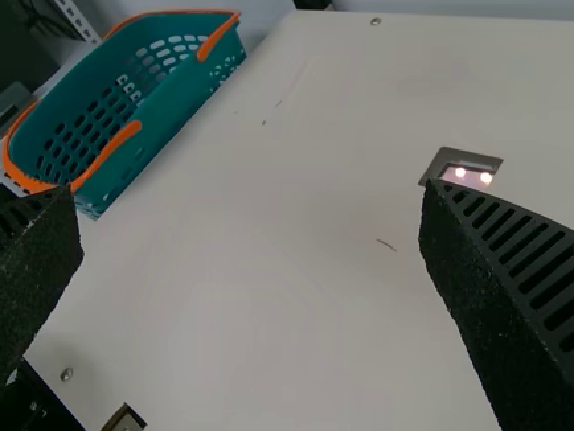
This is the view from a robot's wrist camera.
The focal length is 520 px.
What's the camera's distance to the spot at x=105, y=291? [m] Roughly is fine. Around 0.58 metres.
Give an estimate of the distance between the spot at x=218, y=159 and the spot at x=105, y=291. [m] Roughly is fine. My estimate is 0.20 metres.
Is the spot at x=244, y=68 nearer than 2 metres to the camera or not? Yes.
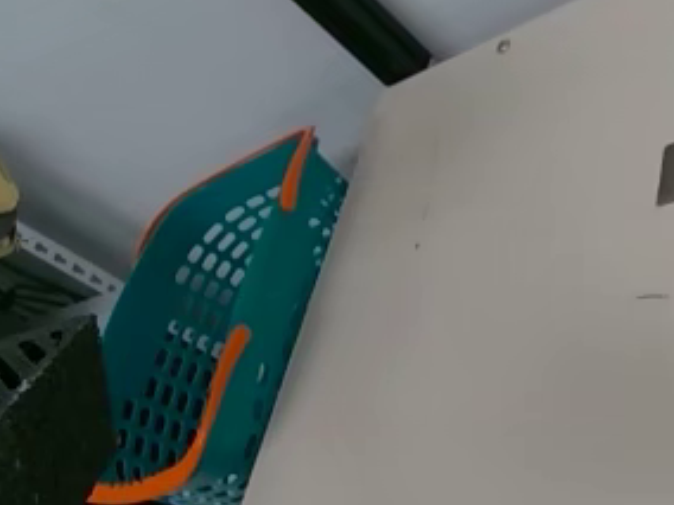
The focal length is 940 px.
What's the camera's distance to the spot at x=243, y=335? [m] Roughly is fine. Around 0.80 metres.
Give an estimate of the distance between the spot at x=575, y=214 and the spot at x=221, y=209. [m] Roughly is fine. My estimate is 0.52 metres.
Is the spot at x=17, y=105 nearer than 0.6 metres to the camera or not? No.
